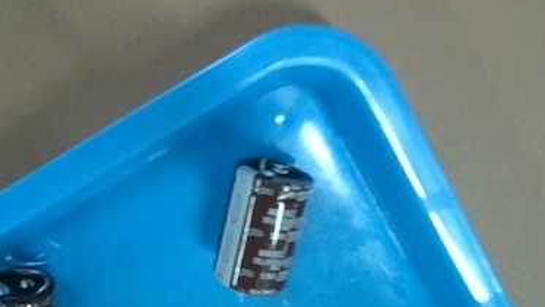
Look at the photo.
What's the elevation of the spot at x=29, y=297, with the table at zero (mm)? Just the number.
24
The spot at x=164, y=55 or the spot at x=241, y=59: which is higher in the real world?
spot at x=241, y=59
